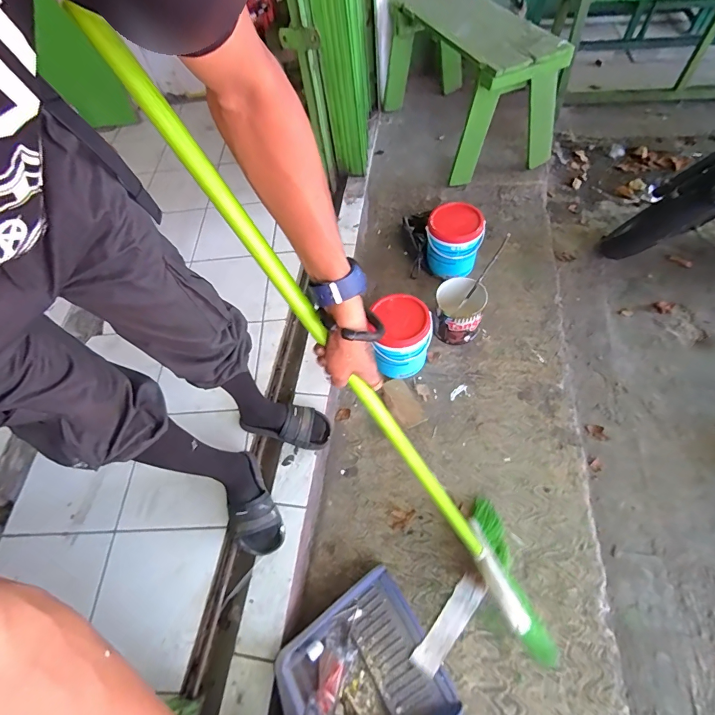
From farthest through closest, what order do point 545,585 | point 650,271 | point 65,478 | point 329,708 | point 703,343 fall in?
point 650,271 > point 703,343 > point 65,478 > point 545,585 > point 329,708

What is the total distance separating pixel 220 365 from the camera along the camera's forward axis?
0.737 m

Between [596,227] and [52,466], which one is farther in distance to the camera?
[596,227]

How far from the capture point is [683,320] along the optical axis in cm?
124.9

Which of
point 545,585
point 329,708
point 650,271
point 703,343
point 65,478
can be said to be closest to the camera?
point 329,708

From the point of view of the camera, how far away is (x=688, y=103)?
1.688 m

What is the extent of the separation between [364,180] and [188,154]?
1.300 meters

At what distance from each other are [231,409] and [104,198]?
0.679 m

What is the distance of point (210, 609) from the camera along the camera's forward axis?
2.734 ft

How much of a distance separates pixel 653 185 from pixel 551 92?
65.3 centimetres

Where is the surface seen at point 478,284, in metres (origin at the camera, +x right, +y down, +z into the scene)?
(0.363, -0.219, 1.142)

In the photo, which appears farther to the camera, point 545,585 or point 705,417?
point 705,417

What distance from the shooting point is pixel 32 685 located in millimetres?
249

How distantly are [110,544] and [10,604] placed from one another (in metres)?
0.791

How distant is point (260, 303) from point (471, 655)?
106.3 cm

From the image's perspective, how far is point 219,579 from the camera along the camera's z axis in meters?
0.863

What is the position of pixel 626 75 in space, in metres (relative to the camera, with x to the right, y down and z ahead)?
(1.420, -1.490, 2.016)

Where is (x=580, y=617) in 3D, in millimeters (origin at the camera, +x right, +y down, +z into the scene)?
(494, 576, 847)

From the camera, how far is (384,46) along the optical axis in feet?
5.643

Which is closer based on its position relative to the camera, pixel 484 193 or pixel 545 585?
pixel 545 585

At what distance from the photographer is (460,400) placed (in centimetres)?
112.2

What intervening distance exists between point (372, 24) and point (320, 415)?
163.0 cm

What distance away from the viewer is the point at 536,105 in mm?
1280
